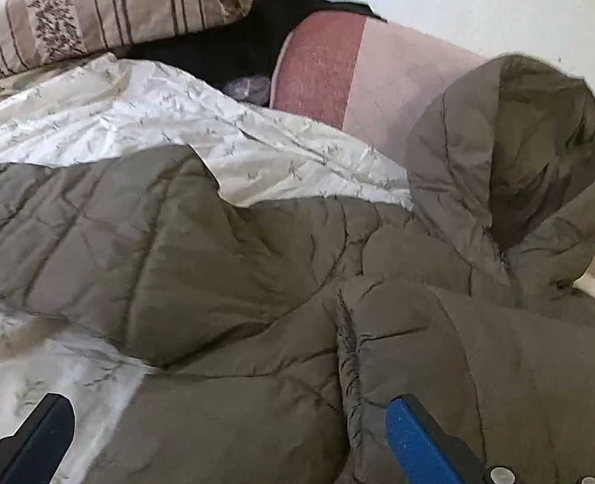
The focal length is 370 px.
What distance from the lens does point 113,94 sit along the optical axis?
44.2 centimetres

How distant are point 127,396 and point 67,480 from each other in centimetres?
6.1

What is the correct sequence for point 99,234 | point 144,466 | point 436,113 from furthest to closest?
point 436,113 → point 99,234 → point 144,466

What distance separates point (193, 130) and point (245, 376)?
32.8cm

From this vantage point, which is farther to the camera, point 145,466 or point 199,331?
point 199,331

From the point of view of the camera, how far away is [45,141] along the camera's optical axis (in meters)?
0.354

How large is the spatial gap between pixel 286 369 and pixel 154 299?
0.077m

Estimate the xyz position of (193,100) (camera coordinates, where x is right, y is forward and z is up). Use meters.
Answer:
(-0.128, 0.442, 0.187)

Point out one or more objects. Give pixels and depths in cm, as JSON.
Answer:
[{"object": "grey quilted jacket", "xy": [221, 459], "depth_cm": 13.5}, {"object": "headboard cushions", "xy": [383, 74], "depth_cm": 43.0}, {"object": "striped pillow", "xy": [53, 8], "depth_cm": 35.0}]

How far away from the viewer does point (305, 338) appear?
0.202 meters

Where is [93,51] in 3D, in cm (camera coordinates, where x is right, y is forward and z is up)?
(-28.0, 43.2, 29.4)

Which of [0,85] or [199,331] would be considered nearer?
[199,331]

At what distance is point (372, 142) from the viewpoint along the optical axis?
0.449 m

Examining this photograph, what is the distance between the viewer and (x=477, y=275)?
0.300 m

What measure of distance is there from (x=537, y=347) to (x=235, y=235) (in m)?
0.235

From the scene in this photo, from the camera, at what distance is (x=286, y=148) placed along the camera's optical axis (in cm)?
44.1

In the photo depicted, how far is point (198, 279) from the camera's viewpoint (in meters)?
0.191

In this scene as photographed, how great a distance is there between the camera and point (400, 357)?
169 mm
